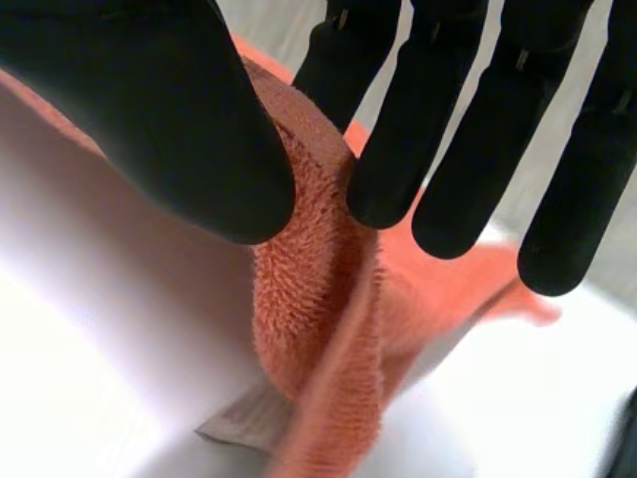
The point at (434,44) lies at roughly 0.13 metres from the camera.
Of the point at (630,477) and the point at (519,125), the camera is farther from the point at (630,477).
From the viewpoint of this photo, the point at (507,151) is 0.13 metres away.
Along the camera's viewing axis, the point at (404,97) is 0.13 metres out.
